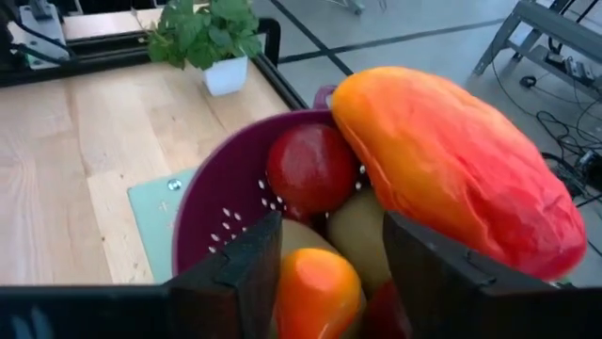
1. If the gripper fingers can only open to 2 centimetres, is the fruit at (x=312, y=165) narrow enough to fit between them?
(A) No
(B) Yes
(A)
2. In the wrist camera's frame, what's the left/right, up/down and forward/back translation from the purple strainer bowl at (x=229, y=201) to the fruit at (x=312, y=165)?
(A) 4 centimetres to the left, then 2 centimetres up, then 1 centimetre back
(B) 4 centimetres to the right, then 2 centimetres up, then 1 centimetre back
(B)
